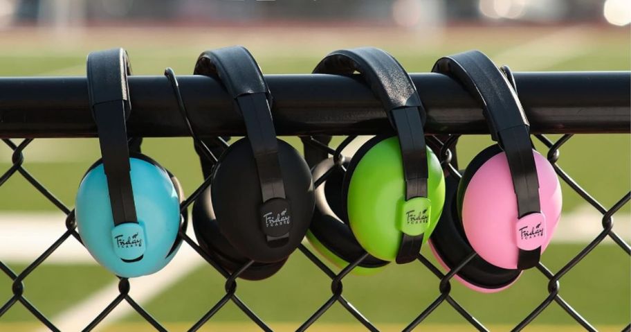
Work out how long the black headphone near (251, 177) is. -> About 15.7 cm.
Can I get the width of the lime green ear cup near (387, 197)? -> Just about 6.8 cm.
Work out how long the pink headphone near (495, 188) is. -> It's about 16.3 cm long.
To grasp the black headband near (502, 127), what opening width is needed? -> 2.5 cm
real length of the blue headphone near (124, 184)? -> Probably 15.4 cm.
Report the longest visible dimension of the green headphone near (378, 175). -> It's 15.2 cm long.
